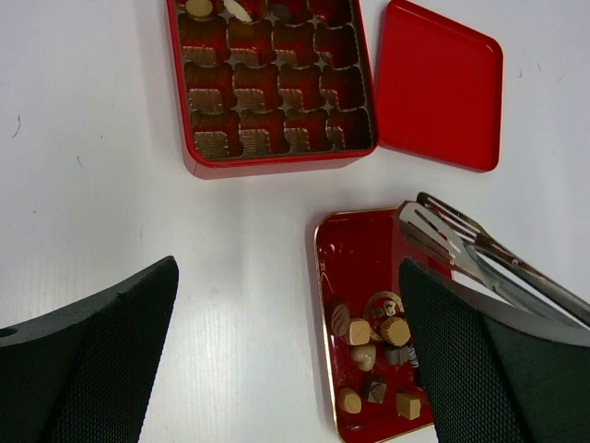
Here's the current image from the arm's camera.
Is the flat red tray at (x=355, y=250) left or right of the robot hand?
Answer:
From what I can see, right.
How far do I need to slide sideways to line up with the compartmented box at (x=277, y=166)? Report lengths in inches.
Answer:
0.5 inches left or so.
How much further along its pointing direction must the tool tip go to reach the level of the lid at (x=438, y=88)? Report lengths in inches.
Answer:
Still 13.2 inches.
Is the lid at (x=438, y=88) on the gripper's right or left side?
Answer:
Right, judging by the image.
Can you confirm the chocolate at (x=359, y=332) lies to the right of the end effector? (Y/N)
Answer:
Y.
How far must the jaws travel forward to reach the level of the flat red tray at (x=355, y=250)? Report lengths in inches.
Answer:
5.8 inches more.
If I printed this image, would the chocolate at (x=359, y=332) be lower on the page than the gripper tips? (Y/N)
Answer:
Y.
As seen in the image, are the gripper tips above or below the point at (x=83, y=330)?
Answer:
In the image, the gripper tips are above the point at (x=83, y=330).
